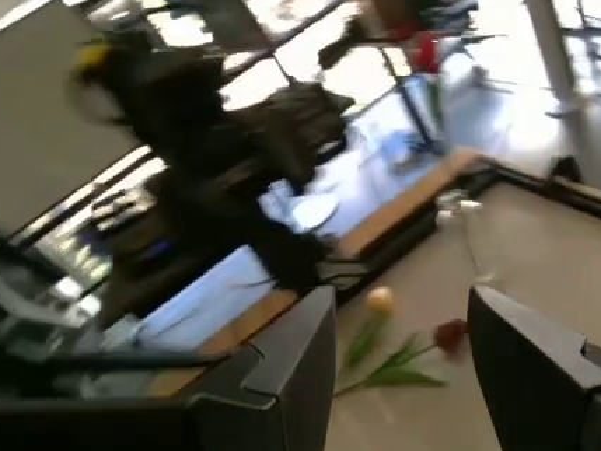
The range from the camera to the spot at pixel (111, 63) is 13.5 inches.
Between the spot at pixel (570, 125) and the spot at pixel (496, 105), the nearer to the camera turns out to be the spot at pixel (570, 125).
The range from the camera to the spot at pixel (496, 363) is 3.3 inches.
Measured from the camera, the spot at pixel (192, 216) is 11.7 inches away.
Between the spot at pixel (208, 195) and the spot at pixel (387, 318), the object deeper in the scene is the spot at pixel (387, 318).
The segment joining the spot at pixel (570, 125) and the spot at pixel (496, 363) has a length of 99.9 inches.
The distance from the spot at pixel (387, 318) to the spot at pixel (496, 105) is 100.7 inches.
